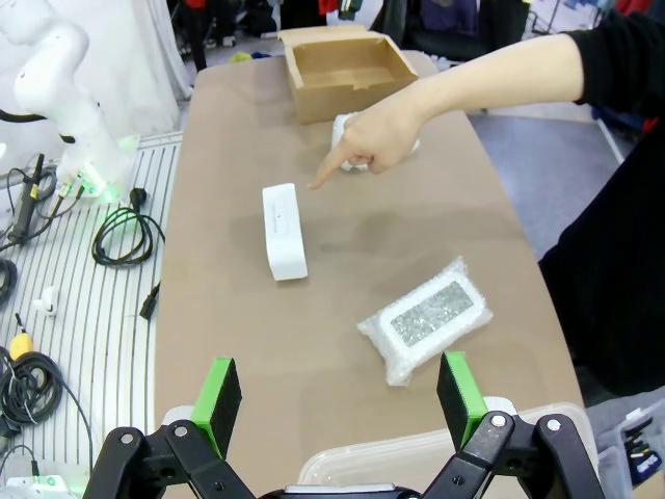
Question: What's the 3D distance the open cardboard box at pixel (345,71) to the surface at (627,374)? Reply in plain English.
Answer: As the crow flies, the open cardboard box at pixel (345,71) to the surface at (627,374) is 0.868 m.

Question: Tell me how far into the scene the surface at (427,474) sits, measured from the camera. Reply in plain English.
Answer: The surface at (427,474) appears at a camera distance of 0.403 m.

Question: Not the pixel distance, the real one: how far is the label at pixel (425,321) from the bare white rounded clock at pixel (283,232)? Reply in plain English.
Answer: The distance from the label at pixel (425,321) to the bare white rounded clock at pixel (283,232) is 0.217 m.

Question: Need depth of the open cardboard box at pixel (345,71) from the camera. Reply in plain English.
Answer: The open cardboard box at pixel (345,71) has a depth from the camera of 0.820 m.

